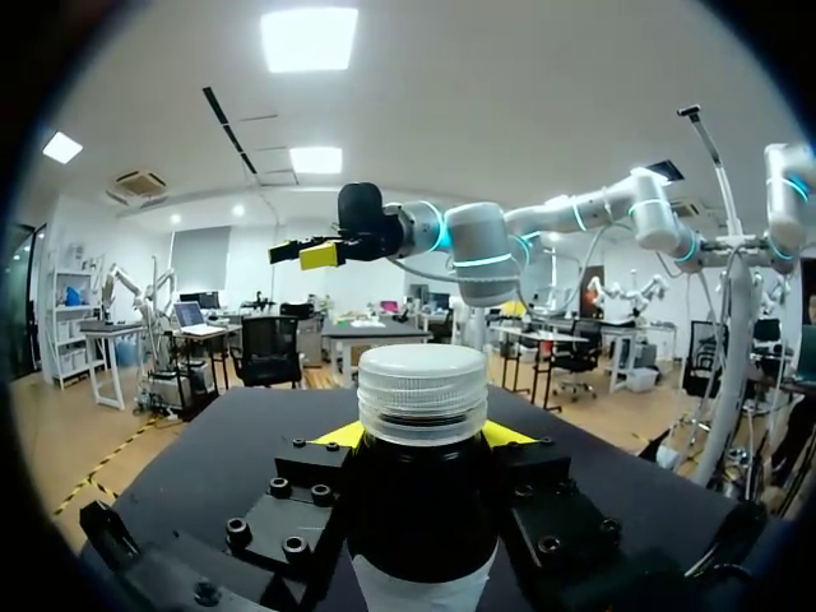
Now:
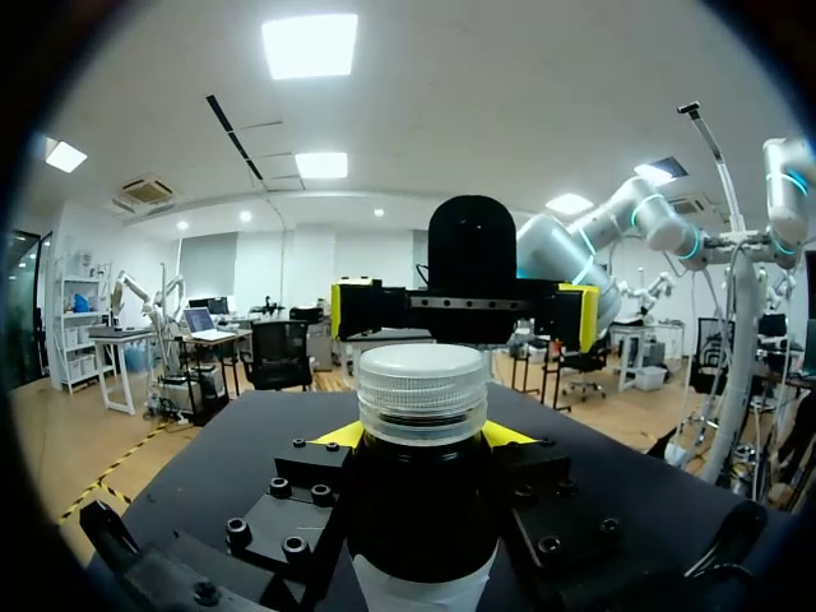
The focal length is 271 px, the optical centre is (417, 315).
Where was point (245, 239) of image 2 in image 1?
[238, 233]
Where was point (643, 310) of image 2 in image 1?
[635, 312]
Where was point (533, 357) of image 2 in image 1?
[524, 357]
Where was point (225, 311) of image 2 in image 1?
[216, 306]
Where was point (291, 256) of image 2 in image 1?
hidden
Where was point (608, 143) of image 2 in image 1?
[605, 145]
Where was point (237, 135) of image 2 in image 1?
[232, 128]
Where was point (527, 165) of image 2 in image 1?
[522, 164]
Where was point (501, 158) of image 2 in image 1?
[497, 157]
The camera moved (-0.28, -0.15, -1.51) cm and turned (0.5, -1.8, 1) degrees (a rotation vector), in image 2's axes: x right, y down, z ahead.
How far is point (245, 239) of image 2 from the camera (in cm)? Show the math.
Match in image 1: (238, 233)
Lens distortion: too large to triangulate
Depth by eye ≈ 346.1 cm
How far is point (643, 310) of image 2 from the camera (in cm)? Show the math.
Match in image 1: (635, 312)
Lens distortion: too large to triangulate
Depth by eye ≈ 285.0 cm
